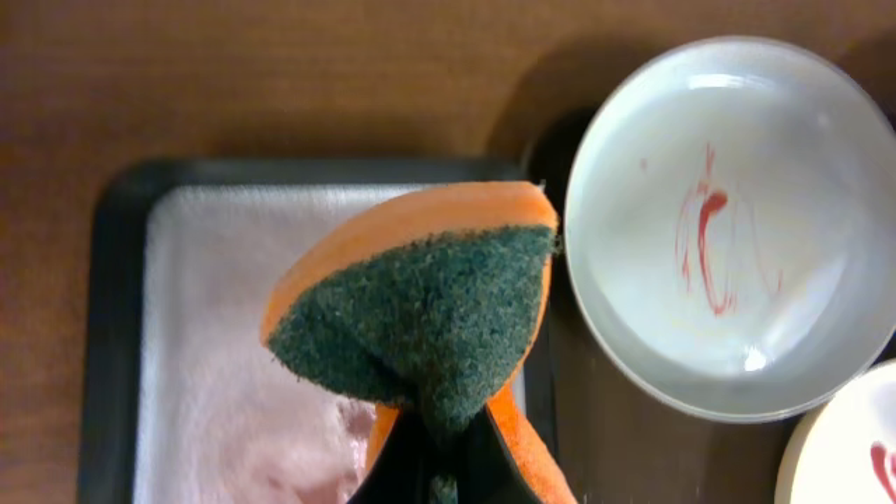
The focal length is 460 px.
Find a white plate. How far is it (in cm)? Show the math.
Position in the image: (732, 195)
Edge pixels: (730, 38), (730, 420)
Apparent size = 420 - 38 = 382 px
True size: about 19.6 cm
Depth = focal length * true size / apparent size = 460 * 19.6 / 382 = 23.6 cm
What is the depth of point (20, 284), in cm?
21.7
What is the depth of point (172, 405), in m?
0.203
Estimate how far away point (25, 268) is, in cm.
21.8
